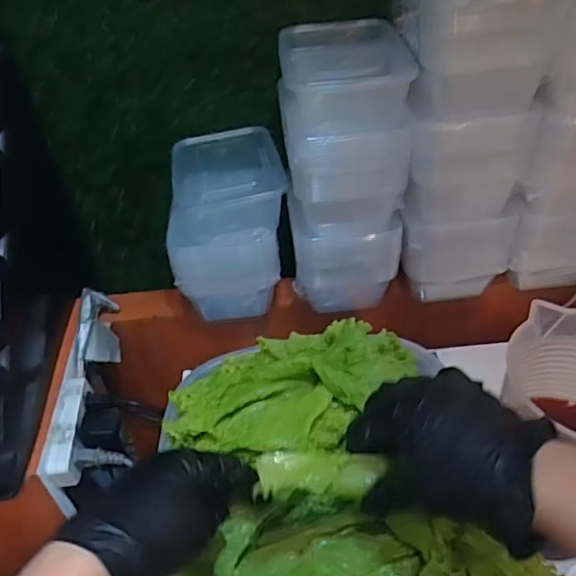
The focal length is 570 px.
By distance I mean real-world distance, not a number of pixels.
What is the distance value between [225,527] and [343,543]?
88 millimetres

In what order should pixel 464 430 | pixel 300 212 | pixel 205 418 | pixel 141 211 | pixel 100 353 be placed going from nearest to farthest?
pixel 464 430
pixel 205 418
pixel 300 212
pixel 100 353
pixel 141 211

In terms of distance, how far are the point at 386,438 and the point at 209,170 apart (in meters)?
0.393

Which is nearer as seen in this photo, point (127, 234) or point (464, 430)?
point (464, 430)

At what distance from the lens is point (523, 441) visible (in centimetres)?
29.1

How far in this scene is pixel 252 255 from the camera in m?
0.626

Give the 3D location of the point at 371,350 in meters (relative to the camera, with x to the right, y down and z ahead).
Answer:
(0.069, 0.052, 0.474)

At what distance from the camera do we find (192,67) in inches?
25.51

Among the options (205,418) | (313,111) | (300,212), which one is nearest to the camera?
(205,418)

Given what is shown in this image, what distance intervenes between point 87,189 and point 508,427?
614 millimetres

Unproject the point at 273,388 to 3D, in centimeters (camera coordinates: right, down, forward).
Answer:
(-1.2, 8.0, 45.7)

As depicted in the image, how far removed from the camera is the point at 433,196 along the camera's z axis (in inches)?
23.46

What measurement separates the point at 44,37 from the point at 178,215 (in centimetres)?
23.4

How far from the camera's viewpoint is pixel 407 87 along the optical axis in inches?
20.71

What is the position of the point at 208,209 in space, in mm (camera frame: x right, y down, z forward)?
(-85, -84, 611)

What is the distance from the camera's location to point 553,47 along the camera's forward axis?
504 millimetres

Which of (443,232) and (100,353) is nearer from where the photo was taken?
(443,232)

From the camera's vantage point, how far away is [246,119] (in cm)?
69.0

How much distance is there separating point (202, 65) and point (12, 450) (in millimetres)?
451

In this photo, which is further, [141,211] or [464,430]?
[141,211]

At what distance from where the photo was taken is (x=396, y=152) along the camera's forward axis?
0.563 m

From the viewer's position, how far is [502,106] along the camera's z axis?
54.2 centimetres

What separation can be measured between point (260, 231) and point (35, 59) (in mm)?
309
